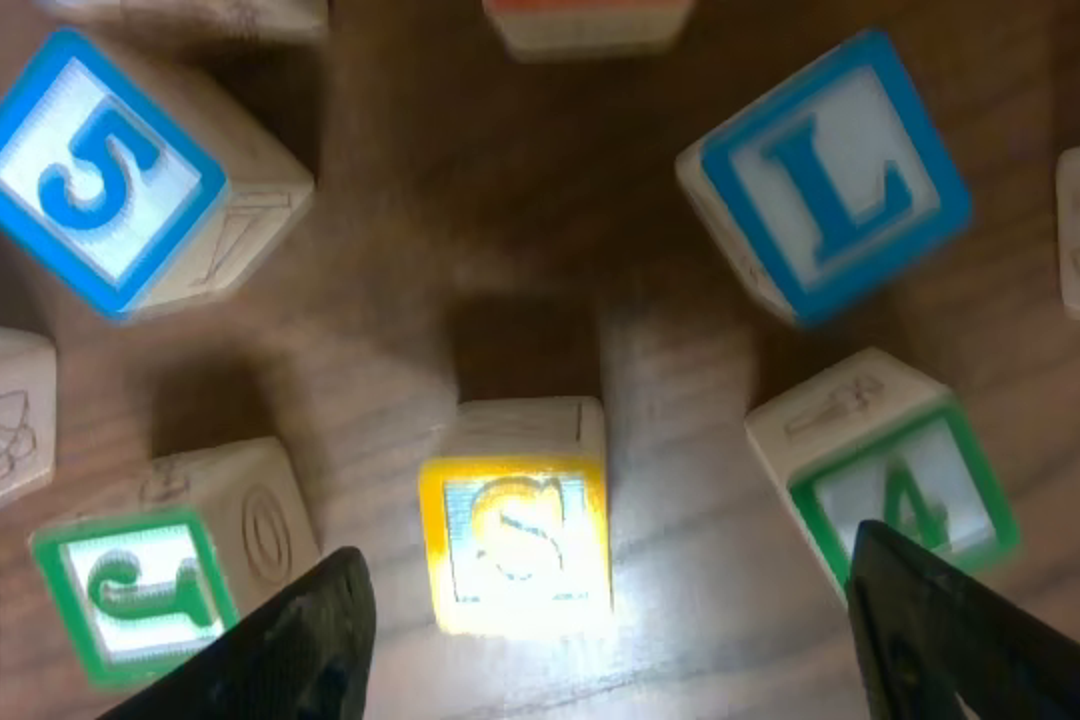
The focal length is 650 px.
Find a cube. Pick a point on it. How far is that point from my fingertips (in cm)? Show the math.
Where the fingertips would meet: at (592, 595), depth ≈ 9.5 cm
Cube: at (821, 181), depth ≈ 9.1 cm
Ahead = object depth - fingertip depth = 9.1 - 9.5 = -0.4 cm
Right of the fingertips ≈ 3.2 cm
Down from the fingertips ≈ -6.0 cm
Total distance = sqrt(ahead^2 + right^2 + down^2) = sqrt((-0.4)^2 + 3.2^2 + (-6.0)^2) = 6.8 cm
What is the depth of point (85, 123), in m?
0.09
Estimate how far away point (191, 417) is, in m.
0.13
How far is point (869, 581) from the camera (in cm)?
9.0
